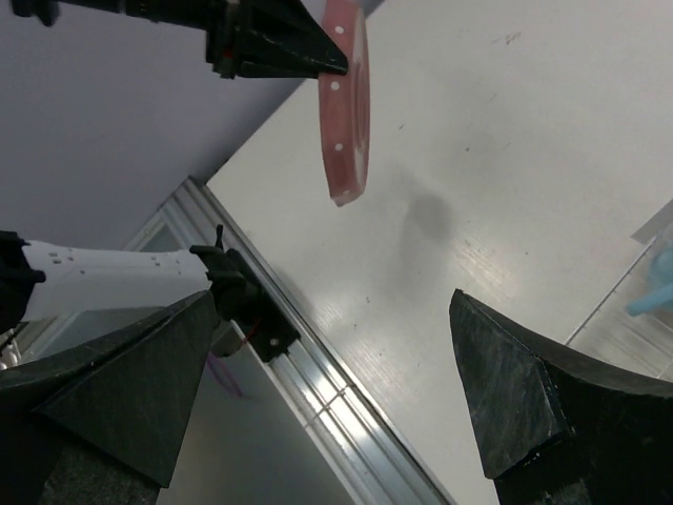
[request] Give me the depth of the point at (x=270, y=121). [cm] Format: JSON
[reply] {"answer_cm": 76.8}
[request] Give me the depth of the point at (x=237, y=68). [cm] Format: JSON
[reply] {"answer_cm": 31.0}
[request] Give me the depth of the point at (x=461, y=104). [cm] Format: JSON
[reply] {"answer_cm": 63.6}
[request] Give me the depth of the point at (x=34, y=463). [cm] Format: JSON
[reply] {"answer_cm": 6.6}
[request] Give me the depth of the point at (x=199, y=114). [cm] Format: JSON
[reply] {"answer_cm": 72.0}
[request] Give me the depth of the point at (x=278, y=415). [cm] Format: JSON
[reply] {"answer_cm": 59.7}
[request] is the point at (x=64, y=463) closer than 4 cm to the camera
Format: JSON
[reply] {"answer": false}
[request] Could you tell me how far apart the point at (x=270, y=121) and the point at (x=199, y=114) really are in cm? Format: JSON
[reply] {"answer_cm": 12.7}
